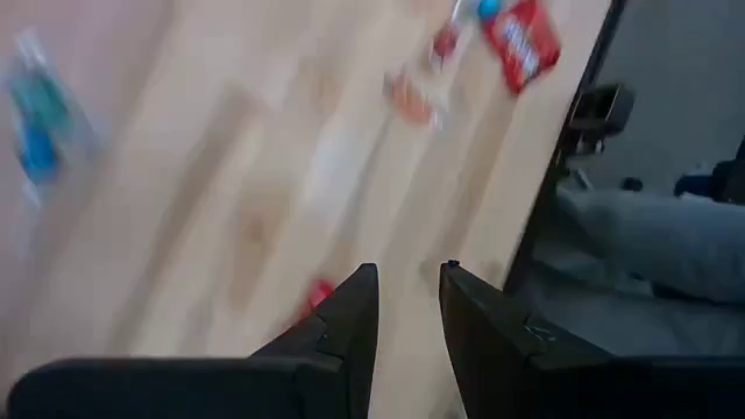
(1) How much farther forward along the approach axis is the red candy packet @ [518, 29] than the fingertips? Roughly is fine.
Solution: 12 inches
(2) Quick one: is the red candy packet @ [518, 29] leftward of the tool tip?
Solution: No
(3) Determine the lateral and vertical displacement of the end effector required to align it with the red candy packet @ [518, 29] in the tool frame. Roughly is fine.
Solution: Right 5 inches, up 4 inches
